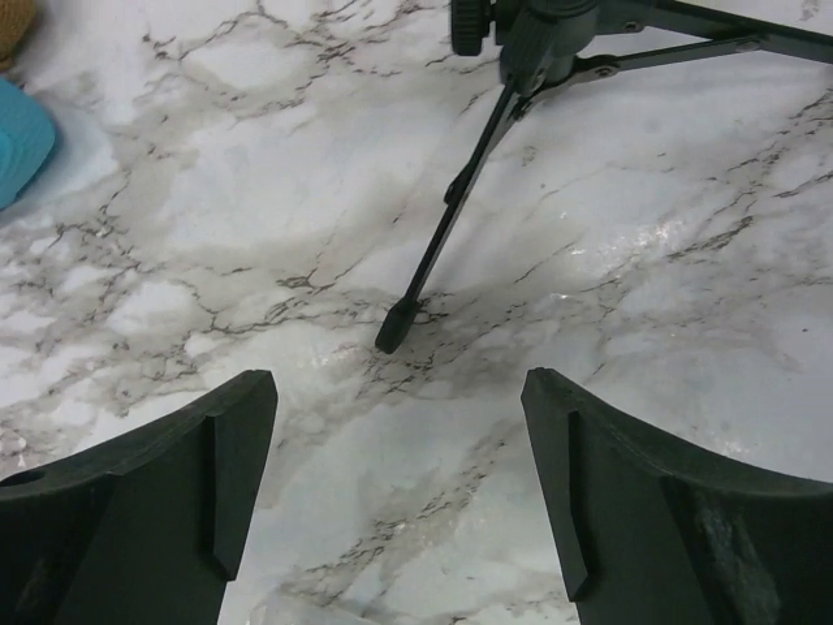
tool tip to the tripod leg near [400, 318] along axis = 4.2 centimeters
